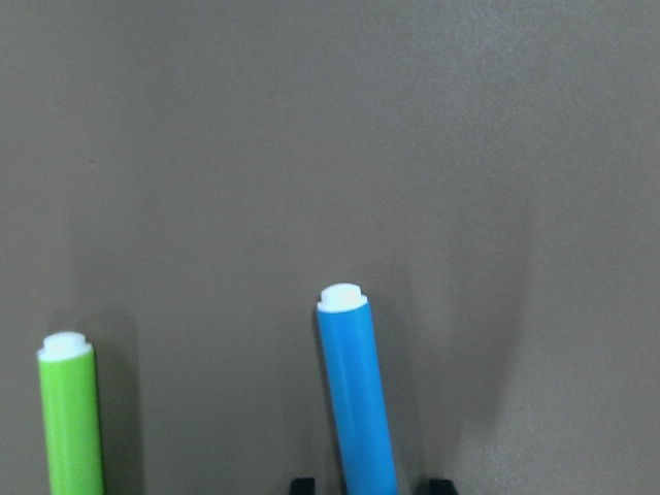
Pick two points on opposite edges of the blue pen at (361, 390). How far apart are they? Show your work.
True span ≈ 1.6 cm
Edges: (329, 395), (382, 387)
Apparent span = √((382 − 329)² + (395 − 387)²) = 54 px
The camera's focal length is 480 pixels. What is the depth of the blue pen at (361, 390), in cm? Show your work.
Depth = focal length × true span / apparent span = 480 × 1.6 / 54 = 14.2 cm
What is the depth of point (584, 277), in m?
0.147
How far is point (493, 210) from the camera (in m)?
0.147
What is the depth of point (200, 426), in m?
0.158
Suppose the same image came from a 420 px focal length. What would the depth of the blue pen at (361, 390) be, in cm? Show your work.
Depth = focal length × true span / apparent span = 420 × 1.6 / 54 = 12.4 cm
